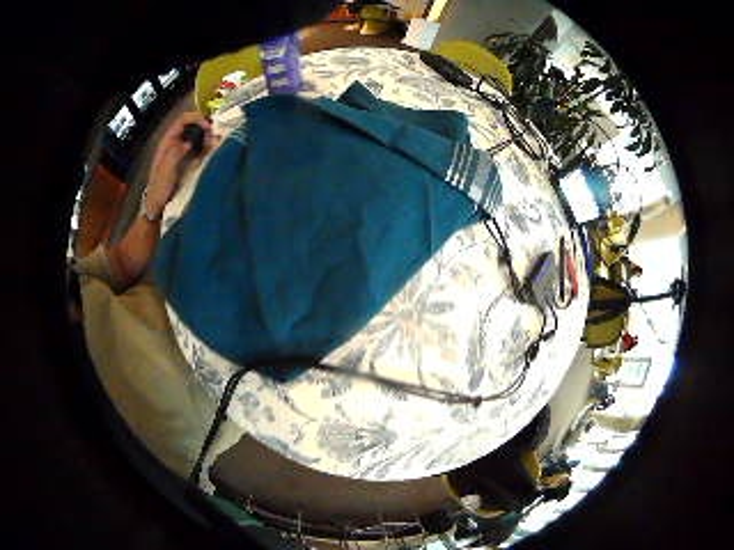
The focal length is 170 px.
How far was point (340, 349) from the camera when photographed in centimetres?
14.4

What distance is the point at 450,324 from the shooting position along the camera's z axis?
164mm

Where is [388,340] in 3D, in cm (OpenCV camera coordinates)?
(1.5, 7.0, 15.2)

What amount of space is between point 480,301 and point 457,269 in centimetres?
4.8

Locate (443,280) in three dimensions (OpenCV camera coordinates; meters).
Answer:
(0.072, 0.016, 0.167)

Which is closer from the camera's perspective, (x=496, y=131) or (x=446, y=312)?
(x=446, y=312)

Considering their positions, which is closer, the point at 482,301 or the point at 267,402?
the point at 267,402

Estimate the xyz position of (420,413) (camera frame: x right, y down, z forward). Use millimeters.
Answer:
(53, 164, 147)

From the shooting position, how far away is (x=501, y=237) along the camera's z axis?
176 mm

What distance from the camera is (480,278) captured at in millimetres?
175

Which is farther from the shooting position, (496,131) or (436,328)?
(496,131)

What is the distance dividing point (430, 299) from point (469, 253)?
0.229ft

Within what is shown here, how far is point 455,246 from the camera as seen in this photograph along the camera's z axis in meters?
0.174

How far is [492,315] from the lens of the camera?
17.3 centimetres

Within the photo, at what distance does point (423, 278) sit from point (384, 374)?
100 mm

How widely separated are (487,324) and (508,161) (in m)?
0.266

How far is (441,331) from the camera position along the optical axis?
0.162m

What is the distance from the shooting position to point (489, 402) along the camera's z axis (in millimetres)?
162

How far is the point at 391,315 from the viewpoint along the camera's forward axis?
0.509 ft

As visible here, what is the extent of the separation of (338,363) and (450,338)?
0.376 ft

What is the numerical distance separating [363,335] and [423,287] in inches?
2.84
